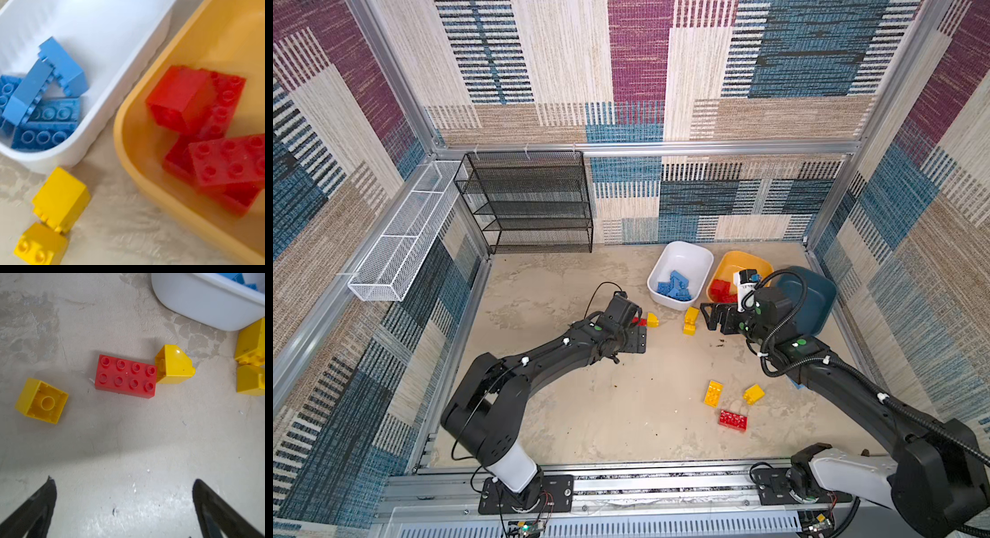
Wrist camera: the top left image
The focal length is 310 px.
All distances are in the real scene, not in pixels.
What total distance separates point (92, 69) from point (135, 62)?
0.269 ft

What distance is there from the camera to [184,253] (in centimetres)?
27.3

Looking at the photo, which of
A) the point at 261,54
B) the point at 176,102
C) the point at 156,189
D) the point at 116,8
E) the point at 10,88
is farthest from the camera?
the point at 116,8

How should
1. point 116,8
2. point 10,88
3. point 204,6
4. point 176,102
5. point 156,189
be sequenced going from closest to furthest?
point 156,189, point 176,102, point 204,6, point 10,88, point 116,8

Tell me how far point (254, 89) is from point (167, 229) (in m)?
0.144

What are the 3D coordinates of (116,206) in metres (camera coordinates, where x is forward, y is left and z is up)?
(0.288, 0.015, -0.061)

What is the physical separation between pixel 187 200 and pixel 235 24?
17.7 cm

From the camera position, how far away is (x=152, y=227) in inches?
11.03

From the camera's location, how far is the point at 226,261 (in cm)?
27.2

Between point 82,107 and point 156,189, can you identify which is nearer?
point 156,189

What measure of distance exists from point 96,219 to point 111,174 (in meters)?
0.041

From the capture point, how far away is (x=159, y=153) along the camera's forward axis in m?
0.306

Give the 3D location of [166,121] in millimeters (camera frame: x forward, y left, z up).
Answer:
(285, -24, 9)

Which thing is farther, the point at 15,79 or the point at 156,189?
the point at 15,79

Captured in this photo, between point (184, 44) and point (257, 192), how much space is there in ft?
0.392

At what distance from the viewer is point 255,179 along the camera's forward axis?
0.829 feet

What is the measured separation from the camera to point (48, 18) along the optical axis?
38.4 centimetres

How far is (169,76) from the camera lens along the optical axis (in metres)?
0.283

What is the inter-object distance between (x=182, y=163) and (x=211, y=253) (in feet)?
0.212

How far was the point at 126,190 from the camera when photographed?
0.965ft

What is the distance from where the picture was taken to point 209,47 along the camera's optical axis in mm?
345

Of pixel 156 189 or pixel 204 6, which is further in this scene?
pixel 204 6

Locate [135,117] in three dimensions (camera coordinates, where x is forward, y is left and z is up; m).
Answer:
(0.271, 0.000, 0.011)
